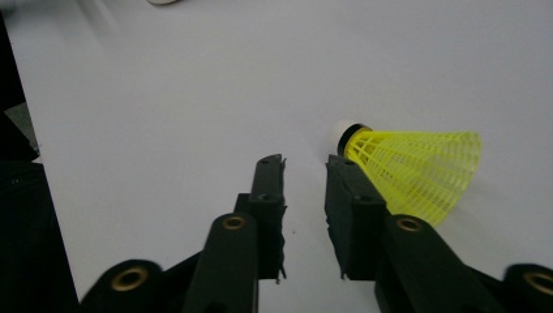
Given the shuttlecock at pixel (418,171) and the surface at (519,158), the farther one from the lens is the surface at (519,158).
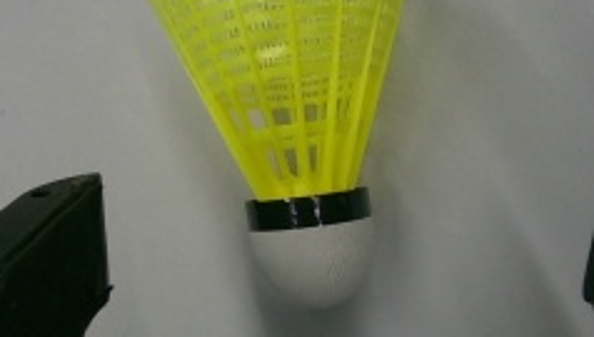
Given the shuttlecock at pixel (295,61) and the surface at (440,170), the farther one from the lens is the surface at (440,170).
